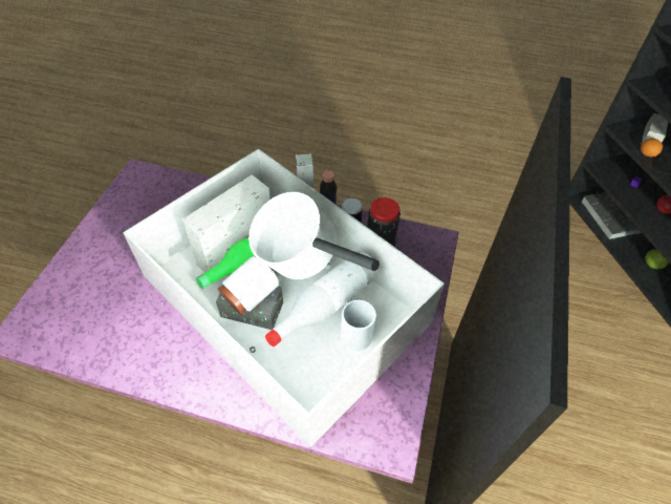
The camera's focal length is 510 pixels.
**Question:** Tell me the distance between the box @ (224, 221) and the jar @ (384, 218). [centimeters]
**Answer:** In the real scene, the box @ (224, 221) and the jar @ (384, 218) are separated by 37.6 centimetres, point to point.

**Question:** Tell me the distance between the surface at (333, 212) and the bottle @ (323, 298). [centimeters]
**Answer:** In the real scene, the surface at (333, 212) and the bottle @ (323, 298) are separated by 26.1 centimetres, point to point.

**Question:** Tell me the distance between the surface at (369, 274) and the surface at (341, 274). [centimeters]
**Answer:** In the real scene, the surface at (369, 274) and the surface at (341, 274) are separated by 7.4 centimetres, point to point.

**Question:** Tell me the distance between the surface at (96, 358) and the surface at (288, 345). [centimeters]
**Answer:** In the real scene, the surface at (96, 358) and the surface at (288, 345) are separated by 43.0 centimetres, point to point.

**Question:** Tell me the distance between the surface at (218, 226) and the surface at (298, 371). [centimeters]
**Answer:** In the real scene, the surface at (218, 226) and the surface at (298, 371) are separated by 37.4 centimetres, point to point.

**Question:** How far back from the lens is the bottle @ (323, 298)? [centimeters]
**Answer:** The distance between the camera and the bottle @ (323, 298) comes out to 106.2 centimetres.

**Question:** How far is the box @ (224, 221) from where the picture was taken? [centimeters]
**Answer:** The range from the camera to the box @ (224, 221) is 118.3 centimetres.

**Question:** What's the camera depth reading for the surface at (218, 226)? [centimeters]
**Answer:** The surface at (218, 226) is at a depth of 117.7 centimetres.

